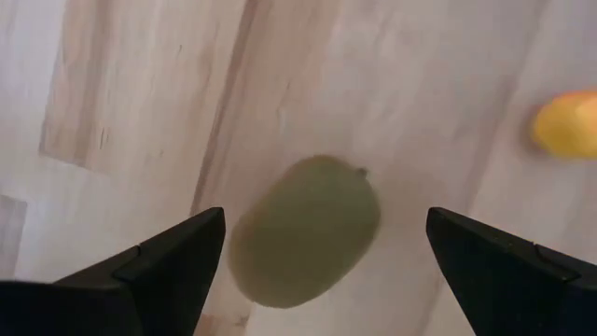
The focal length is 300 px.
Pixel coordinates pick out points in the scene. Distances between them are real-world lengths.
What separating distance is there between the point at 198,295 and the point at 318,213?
0.078 m

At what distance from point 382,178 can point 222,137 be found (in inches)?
3.37

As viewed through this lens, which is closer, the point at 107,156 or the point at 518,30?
the point at 518,30

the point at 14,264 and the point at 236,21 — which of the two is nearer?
the point at 236,21

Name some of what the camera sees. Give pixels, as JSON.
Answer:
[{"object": "olive-brown oval fruit", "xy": [307, 231]}]

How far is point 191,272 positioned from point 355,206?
9.1 cm

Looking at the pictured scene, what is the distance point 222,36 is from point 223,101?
3.2cm

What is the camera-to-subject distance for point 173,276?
0.236ft

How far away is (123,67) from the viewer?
0.517 ft

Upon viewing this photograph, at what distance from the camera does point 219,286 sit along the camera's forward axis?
0.547ft

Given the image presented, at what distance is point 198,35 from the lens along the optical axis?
153mm

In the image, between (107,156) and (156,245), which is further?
(107,156)

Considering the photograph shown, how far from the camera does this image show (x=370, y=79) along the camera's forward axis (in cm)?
15.0

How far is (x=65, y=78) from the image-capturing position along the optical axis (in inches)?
6.32

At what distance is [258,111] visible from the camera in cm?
15.5

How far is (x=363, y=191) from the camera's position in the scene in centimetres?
15.2

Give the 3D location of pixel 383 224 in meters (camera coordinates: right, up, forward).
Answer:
(0.043, -0.028, 0.157)

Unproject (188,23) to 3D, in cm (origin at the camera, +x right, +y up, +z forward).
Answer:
(-5.7, 7.5, 15.3)
